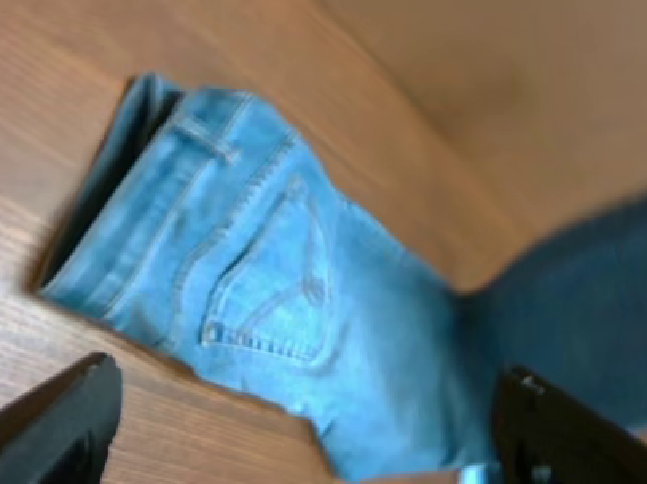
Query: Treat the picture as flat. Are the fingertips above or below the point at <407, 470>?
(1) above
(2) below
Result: (1)
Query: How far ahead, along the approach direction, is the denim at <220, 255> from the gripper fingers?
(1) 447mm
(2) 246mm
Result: (2)
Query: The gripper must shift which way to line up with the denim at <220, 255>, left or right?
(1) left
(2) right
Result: (1)
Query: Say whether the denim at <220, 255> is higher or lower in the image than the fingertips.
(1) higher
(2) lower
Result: (1)
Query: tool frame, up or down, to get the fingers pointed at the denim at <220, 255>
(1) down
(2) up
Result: (1)
